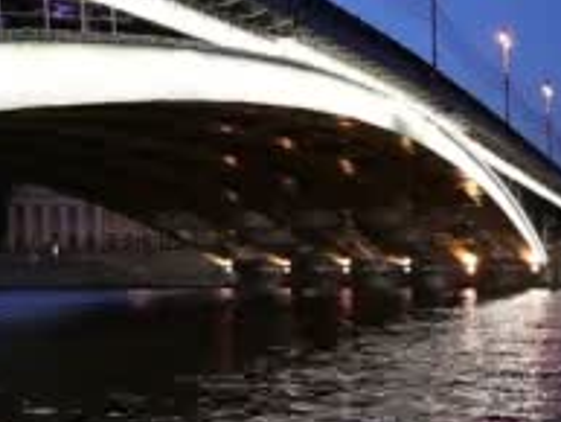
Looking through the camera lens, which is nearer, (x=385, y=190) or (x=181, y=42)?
(x=181, y=42)

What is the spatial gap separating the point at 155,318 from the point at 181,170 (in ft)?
34.7

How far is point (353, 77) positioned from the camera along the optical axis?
48686mm

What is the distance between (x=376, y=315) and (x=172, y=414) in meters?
32.5

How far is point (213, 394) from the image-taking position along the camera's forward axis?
2509 cm

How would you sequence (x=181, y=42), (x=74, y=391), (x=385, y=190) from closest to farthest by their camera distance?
(x=74, y=391) < (x=181, y=42) < (x=385, y=190)

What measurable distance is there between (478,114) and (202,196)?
12754 millimetres

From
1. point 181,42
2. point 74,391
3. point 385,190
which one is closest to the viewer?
point 74,391

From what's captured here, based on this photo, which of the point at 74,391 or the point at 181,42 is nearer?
the point at 74,391

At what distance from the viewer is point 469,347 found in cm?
3594

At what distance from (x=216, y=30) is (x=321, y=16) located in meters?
7.66

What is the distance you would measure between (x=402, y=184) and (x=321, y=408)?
4613cm

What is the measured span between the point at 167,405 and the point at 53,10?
16104 mm

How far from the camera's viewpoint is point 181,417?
840 inches

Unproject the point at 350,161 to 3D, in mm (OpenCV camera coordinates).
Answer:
(2692, -1905, 64052)

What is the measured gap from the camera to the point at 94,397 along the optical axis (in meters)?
24.9

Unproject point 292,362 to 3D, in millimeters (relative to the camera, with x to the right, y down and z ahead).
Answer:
(228, 2943, 32335)

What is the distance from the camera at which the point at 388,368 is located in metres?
30.2

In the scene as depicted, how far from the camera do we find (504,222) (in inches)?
2950

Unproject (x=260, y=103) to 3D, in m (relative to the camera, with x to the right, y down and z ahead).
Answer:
(-0.51, -2.69, 41.54)

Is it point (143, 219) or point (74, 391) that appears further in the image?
point (143, 219)

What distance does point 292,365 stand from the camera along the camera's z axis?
3152 cm

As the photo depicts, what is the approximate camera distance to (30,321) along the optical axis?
174ft
